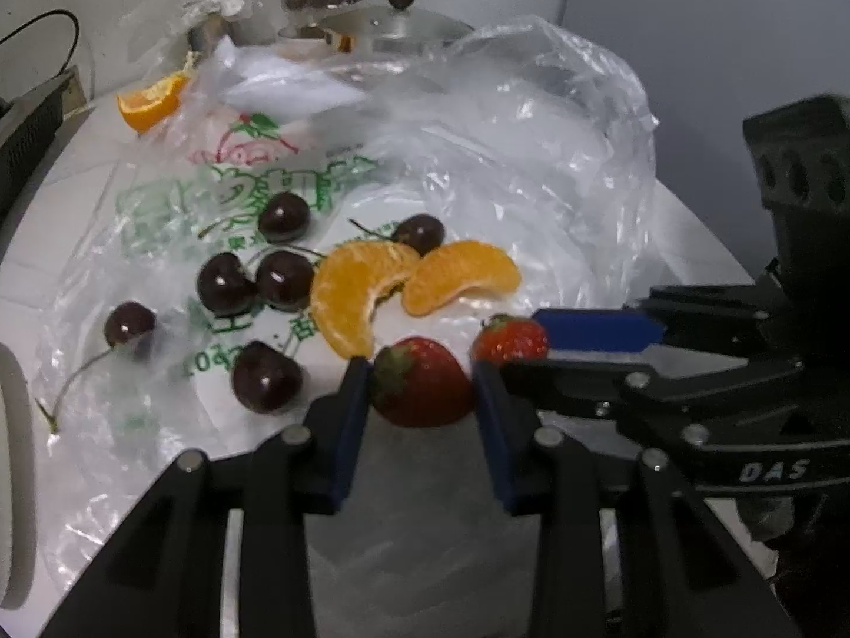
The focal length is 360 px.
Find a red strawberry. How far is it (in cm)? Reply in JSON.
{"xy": [419, 383], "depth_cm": 10.6}
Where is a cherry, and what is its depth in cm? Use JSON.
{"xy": [266, 377], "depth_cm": 11.8}
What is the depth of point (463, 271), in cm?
16.6
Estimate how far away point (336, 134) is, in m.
0.19
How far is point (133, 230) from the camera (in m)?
0.15
